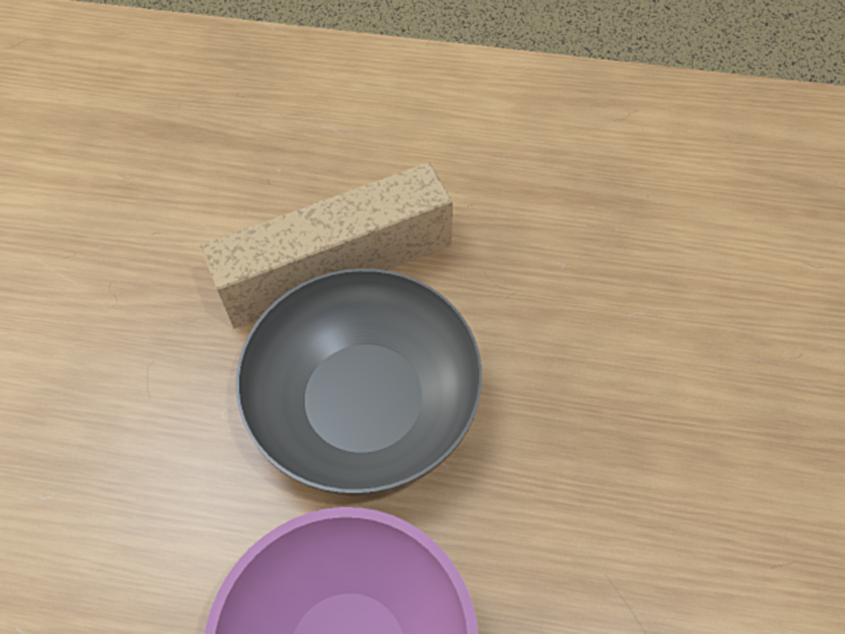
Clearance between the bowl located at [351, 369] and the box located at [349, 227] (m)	0.006 metres
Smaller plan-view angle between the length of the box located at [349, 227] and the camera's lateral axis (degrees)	24 deg
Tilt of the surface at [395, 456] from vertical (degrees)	65 deg
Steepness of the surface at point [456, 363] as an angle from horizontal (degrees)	40 deg
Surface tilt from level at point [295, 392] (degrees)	23 deg
